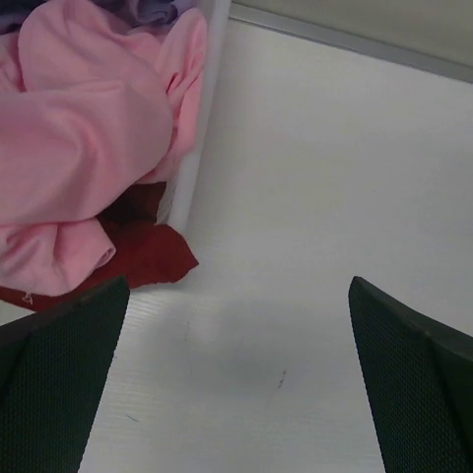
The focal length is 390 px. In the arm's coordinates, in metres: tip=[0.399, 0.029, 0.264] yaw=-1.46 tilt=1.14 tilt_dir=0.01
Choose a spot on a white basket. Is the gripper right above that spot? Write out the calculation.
White basket: at (175, 202)
Going straight down, the gripper lands at: (195, 316)
Gap right in the image ≈ -0.025 m
Gap up in the image ≈ 0.081 m
Image right, in the arm's axes = (cos(yaw), sin(yaw)) = (cos(-1.46), sin(-1.46)) = (0.111, -0.994)
Image up, in the arm's axes = (-sin(yaw), cos(yaw)) = (0.994, 0.111)
Move = gap right × image right + gap up × image up = -0.025 × (0.111, -0.994) + 0.081 × (0.994, 0.111) = (0.078, 0.034) m
New position = tip + move = (0.399, 0.029) + (0.078, 0.034) = (0.477, 0.063) m
Distance to move = √(0.078² + 0.034²) = 0.085 m
Lined up (within 0.02 m)? 0.085 ≥ 0.02, so no
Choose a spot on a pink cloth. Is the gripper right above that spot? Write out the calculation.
Pink cloth: at (84, 107)
Going straight down, the gripper lands at: (195, 316)
Gap right in the image ≈ -0.088 m
Gap up in the image ≈ 0.129 m
Image right, in the arm's axes = (cos(yaw), sin(yaw)) = (cos(-1.46), sin(-1.46)) = (0.111, -0.994)
Image up, in the arm's axes = (-sin(yaw), cos(yaw)) = (0.994, 0.111)
Move = gap right × image right + gap up × image up = -0.088 × (0.111, -0.994) + 0.129 × (0.994, 0.111) = (0.118, 0.102) m
New position = tip + move = (0.399, 0.029) + (0.118, 0.102) = (0.517, 0.131) m
Distance to move = √(0.118² + 0.102²) = 0.156 m
Lined up (within 0.02 m)? 0.156 ≥ 0.02, so no
